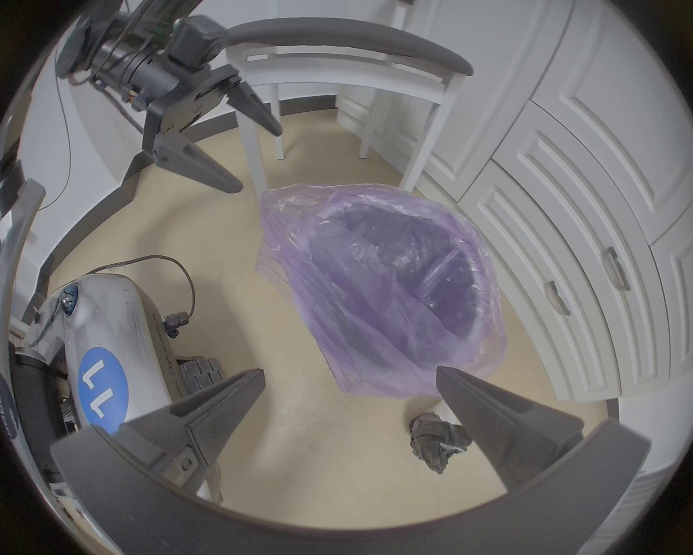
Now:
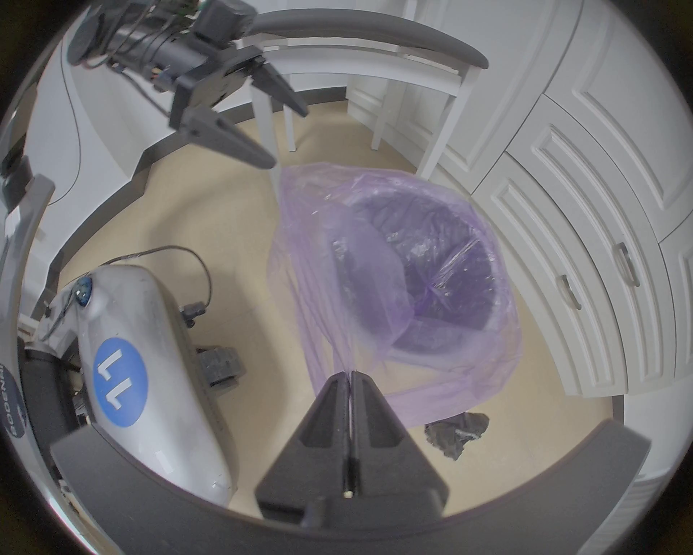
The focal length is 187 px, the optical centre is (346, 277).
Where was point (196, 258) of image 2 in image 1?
[180, 268]
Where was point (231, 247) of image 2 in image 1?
[216, 256]
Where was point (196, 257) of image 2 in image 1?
[180, 267]
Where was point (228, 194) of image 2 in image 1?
[215, 202]
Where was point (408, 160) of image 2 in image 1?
[395, 168]
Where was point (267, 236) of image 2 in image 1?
[252, 245]
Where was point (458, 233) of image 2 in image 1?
[440, 243]
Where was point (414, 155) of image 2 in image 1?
[401, 163]
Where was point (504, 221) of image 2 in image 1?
[490, 228]
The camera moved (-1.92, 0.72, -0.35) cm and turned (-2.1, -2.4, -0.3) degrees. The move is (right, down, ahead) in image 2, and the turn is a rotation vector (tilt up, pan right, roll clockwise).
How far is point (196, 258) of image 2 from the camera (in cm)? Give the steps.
In image 1: (180, 268)
Lens distortion: too large to triangulate
Depth ≈ 42.4 cm
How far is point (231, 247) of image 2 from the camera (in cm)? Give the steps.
In image 1: (216, 256)
Lens distortion: too large to triangulate
Depth ≈ 44.6 cm
